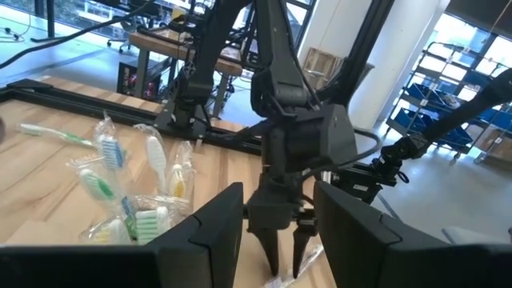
Find the gripper-frame vertical offset from the pointing axis to the toothbrush @ x=154, y=219.
down: 1 in
Would you need to slide right to line up with the toothbrush @ x=154, y=219?
no
